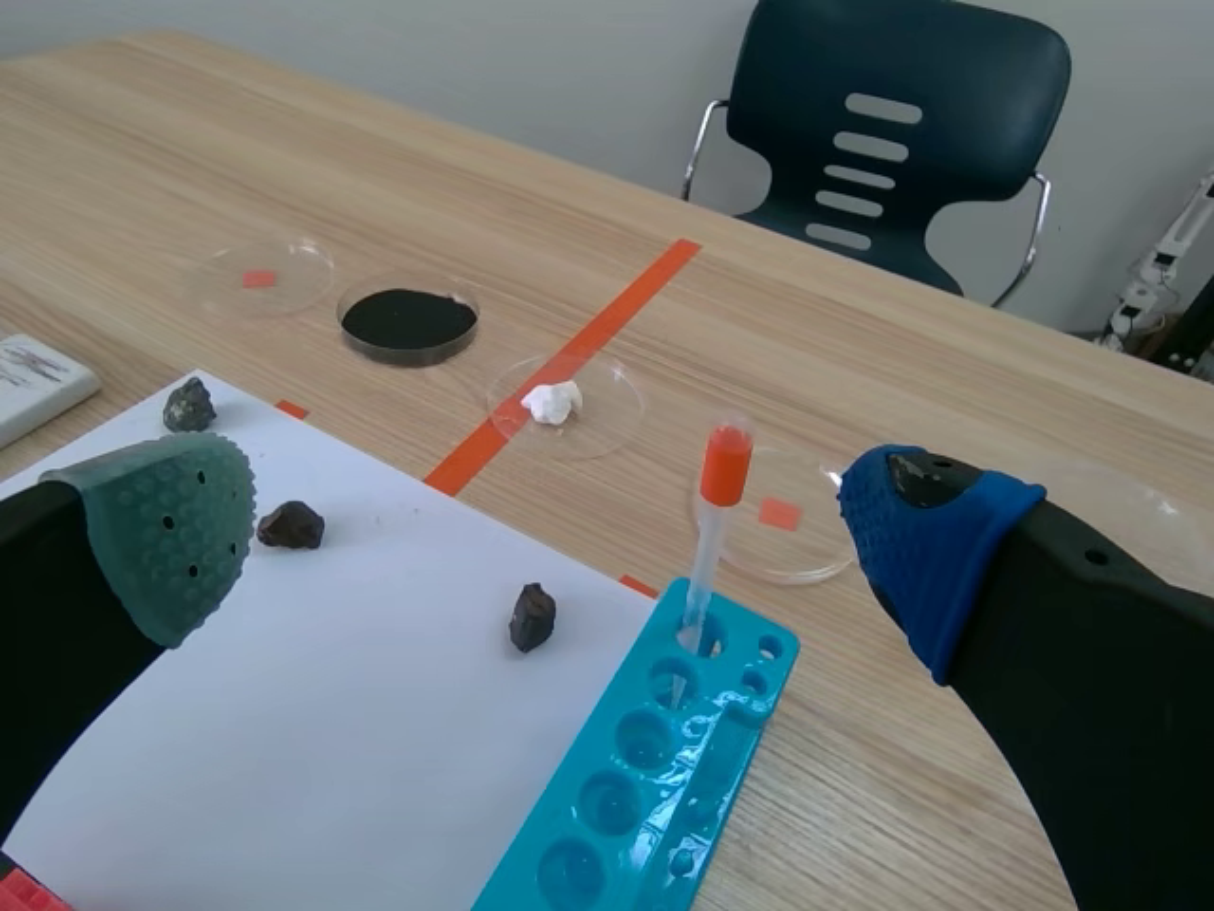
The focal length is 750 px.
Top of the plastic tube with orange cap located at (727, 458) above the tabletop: 157 millimetres
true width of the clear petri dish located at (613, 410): 92 millimetres
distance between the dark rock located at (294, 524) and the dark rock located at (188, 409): 103 millimetres
